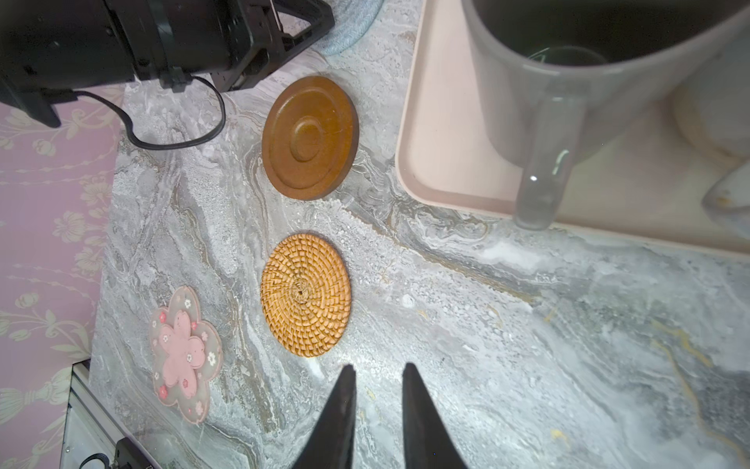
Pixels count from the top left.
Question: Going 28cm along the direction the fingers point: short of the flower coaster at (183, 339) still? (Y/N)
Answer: N

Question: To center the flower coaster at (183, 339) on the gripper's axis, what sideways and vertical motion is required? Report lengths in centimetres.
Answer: left 24cm; down 18cm

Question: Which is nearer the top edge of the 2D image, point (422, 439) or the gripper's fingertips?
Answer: the gripper's fingertips

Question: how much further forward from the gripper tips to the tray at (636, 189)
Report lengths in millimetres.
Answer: roughly 80mm

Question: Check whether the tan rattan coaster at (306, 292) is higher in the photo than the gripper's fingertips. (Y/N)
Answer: Y

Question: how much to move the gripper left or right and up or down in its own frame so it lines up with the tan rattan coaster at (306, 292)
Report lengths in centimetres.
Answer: left 6cm; down 8cm

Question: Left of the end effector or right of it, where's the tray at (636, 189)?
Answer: right

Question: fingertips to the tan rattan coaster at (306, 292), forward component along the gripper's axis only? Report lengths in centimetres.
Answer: roughly 14cm

